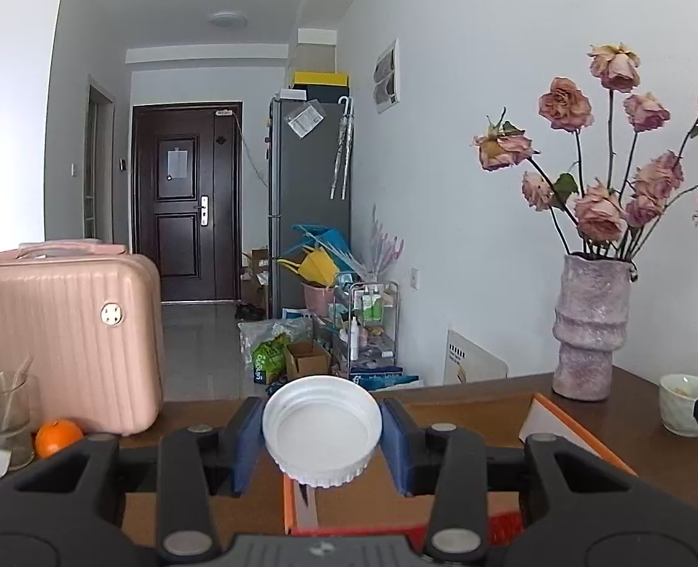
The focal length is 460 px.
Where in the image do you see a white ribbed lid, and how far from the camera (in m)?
(322,433), 0.133 m

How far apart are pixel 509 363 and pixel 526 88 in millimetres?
799

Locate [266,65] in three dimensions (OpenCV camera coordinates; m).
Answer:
(-0.821, -2.242, 4.294)

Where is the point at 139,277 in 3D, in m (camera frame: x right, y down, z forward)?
(-0.248, -0.008, 0.507)

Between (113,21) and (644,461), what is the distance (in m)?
4.237

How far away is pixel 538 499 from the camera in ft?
0.246

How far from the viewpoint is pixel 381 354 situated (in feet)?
7.360

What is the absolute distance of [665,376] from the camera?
1.936ft

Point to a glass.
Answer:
(2, 408)

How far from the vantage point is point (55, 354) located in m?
0.478

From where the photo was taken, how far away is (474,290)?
1.525 metres

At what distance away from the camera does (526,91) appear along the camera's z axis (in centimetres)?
114.7

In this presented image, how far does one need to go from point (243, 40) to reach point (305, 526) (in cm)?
445.2

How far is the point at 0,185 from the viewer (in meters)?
2.099

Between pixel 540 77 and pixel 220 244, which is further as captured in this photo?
pixel 220 244

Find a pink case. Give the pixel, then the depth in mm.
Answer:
[57,340], 477 mm

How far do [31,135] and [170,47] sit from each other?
88.53 inches

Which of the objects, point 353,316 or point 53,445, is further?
point 353,316

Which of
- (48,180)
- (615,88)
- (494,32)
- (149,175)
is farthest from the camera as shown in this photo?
(149,175)

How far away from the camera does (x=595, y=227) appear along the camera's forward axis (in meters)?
0.512
